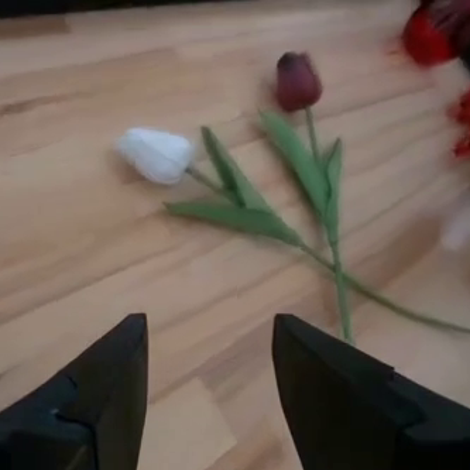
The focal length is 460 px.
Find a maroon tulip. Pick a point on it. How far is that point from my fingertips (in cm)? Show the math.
Where the fingertips would meet: at (214, 338), depth ≈ 11.0 cm
Maroon tulip: at (299, 89), depth ≈ 36.2 cm
Forward = object depth - fingertip depth = 36.2 - 11.0 = 25.2 cm
Right of the fingertips ≈ 9.1 cm
Down from the fingertips ≈ -15.4 cm
Total distance = sqrt(forward^2 + right^2 + down^2) = sqrt(25.2^2 + 9.1^2 + (-15.4)^2) = 30.9 cm
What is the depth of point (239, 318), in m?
0.282
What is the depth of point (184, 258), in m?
0.282
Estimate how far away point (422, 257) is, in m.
0.383
